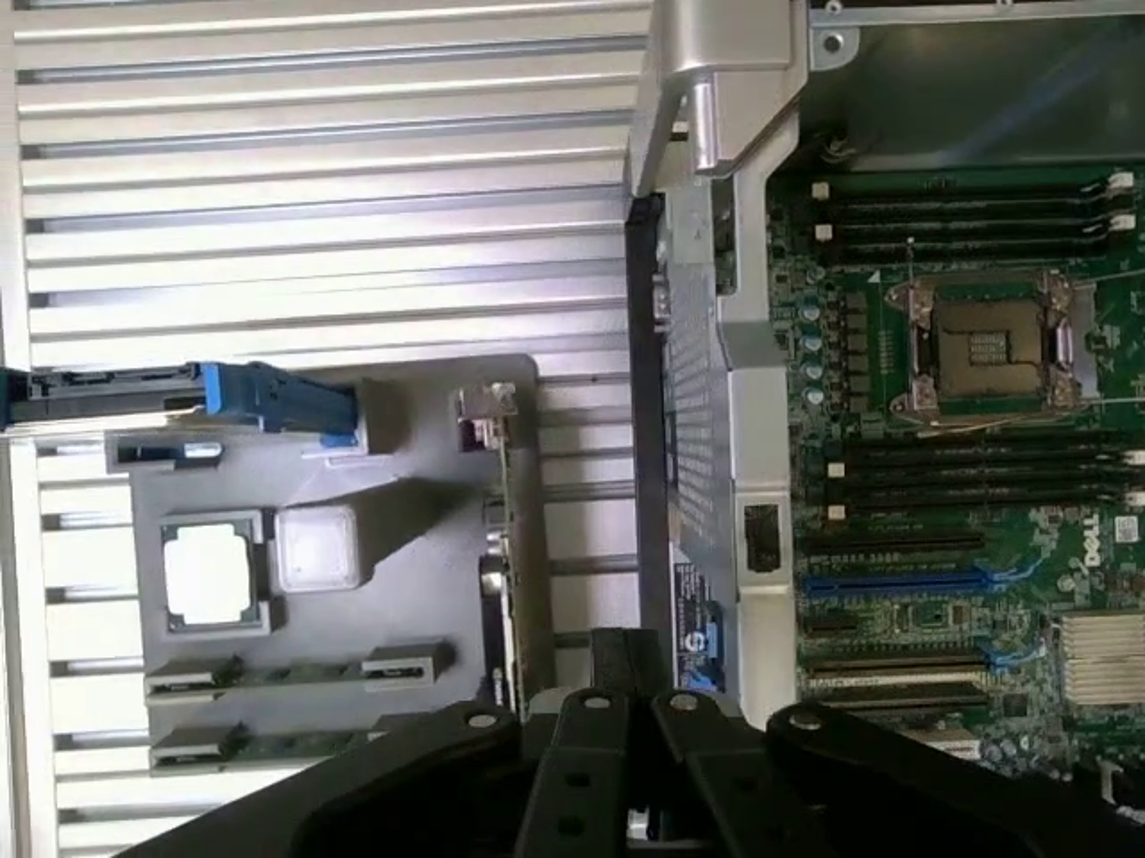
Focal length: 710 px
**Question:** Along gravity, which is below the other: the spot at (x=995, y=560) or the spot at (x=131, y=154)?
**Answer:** The spot at (x=131, y=154)

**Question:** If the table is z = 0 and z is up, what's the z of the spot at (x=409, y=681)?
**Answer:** 0.029 m

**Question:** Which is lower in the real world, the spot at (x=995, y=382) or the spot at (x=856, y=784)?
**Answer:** The spot at (x=995, y=382)

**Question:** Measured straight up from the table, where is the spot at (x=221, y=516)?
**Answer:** 0.020 m

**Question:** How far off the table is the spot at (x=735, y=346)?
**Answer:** 0.166 m

